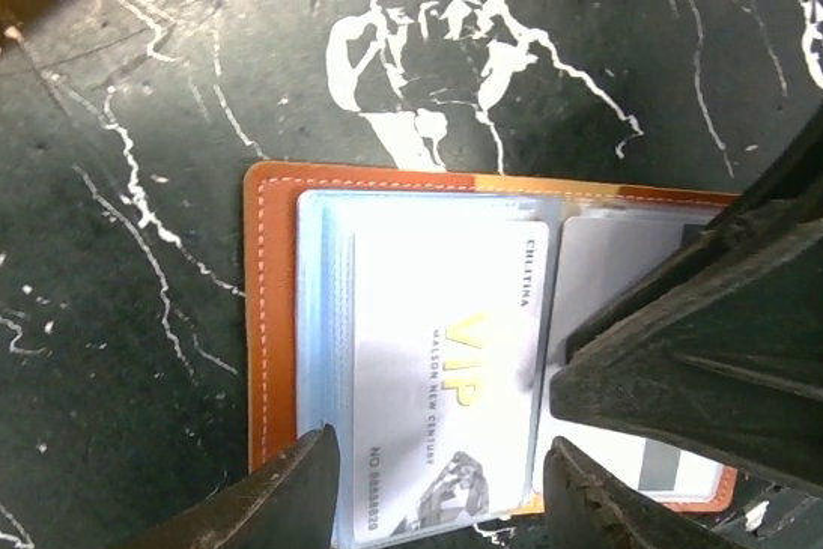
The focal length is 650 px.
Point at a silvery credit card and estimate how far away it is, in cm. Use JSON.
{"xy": [450, 277], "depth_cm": 16.7}
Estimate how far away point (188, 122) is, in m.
0.142
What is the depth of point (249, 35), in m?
0.141
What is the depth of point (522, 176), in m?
0.176
